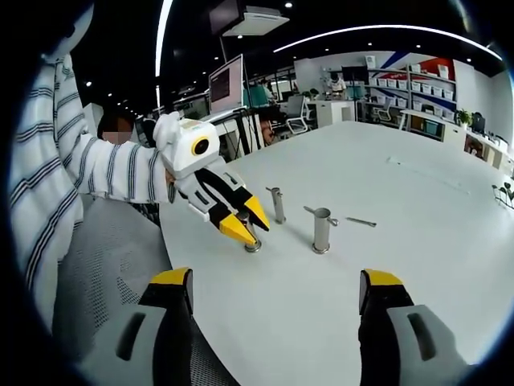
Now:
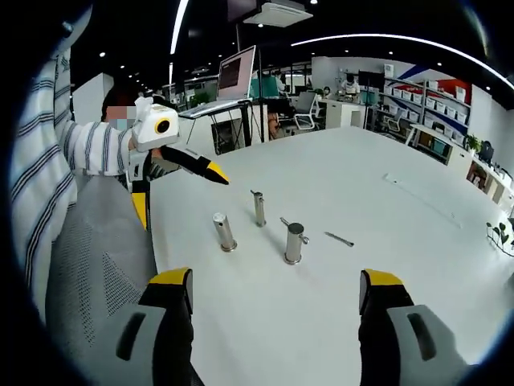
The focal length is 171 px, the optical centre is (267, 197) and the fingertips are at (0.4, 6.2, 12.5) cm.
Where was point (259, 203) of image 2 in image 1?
[277, 199]
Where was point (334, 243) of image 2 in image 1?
[358, 227]
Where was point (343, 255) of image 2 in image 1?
[367, 237]
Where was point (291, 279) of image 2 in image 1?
[322, 268]
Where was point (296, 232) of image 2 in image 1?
[324, 215]
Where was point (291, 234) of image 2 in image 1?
[318, 220]
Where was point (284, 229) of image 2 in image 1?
[310, 217]
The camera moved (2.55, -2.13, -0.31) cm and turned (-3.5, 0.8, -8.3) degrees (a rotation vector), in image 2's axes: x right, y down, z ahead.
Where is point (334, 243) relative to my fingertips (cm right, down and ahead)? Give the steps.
Match in image 1: (358, 227)
Lens distortion: too large to triangulate
Estimated depth ≈ 24.9 cm
Right of the camera ≈ 10.7 cm
Down from the camera ≈ 7.4 cm
From the fingertips = (right, down, depth) − fingertips = (10.7, 7.4, 24.9) − (0.4, 6.2, 12.5) = (10.3, 1.2, 12.4) cm
Between the fingers? no
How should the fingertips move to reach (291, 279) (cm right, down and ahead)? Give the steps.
Match in image 1: (322, 268)
Lens distortion: too large to triangulate
Estimated depth ≈ 20.7 cm
Right of the camera ≈ 3.3 cm
Down from the camera ≈ 11.0 cm
From the fingertips = (right, down, depth) − fingertips = (3.3, 11.0, 20.7) − (0.4, 6.2, 12.5) = (2.9, 4.8, 8.2) cm
Between the fingers? no
